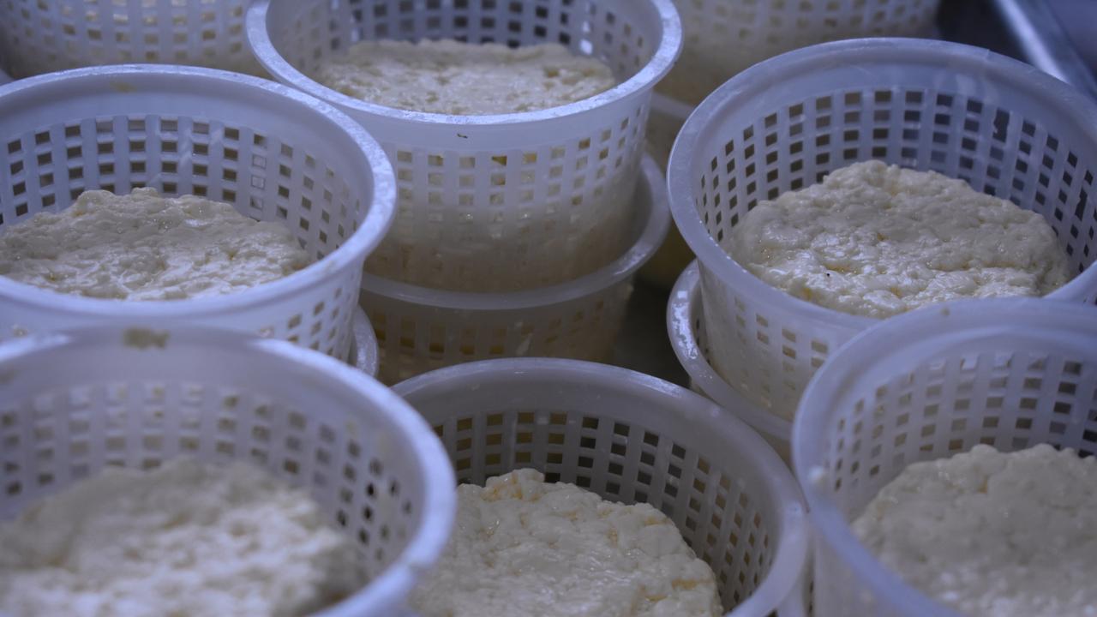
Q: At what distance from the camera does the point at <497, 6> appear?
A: 0.708 m
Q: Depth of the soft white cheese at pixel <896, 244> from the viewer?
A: 0.591 m
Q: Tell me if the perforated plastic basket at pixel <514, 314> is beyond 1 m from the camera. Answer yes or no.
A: No
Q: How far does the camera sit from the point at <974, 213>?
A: 0.603 m
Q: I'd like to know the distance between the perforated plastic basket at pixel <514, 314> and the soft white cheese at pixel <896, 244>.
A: 0.129 m
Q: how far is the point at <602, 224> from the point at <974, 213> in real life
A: 0.126 m
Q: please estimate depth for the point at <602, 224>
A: 0.632 m
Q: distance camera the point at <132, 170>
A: 0.593 m
